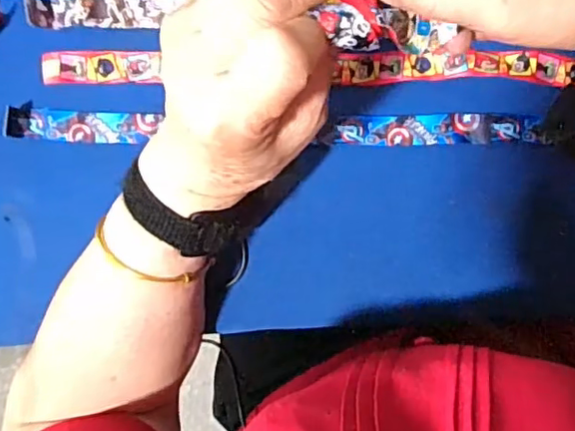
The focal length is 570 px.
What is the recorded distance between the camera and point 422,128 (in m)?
0.38

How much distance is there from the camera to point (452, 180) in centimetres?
38.7

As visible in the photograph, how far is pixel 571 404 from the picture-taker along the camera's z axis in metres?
0.26

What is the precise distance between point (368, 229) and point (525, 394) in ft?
0.55

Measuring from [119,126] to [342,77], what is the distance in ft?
0.51

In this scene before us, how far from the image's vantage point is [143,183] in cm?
32.2

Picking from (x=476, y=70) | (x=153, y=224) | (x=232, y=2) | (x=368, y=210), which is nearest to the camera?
(x=232, y=2)

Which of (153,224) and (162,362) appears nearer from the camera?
(153,224)

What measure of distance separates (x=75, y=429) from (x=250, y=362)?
18.2 cm

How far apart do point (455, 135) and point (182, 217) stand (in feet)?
0.62

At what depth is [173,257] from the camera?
333mm

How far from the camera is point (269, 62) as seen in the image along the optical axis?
22.1 cm

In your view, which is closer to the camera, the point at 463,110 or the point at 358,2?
the point at 358,2

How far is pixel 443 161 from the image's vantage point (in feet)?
1.26

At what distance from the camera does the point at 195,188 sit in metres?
0.31

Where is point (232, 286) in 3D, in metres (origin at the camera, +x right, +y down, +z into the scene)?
(-0.037, 0.050, 0.419)

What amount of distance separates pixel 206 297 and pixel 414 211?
0.513ft

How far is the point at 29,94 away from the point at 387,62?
24.1 centimetres

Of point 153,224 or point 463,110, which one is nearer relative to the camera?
point 153,224

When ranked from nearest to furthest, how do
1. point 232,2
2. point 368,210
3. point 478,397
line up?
point 232,2, point 478,397, point 368,210

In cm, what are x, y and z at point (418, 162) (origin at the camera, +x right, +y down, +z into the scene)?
(9.1, -3.7, 38.8)

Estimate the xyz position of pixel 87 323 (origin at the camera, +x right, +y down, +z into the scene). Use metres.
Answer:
(-0.115, 0.064, 0.368)

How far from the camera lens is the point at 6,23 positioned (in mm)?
419
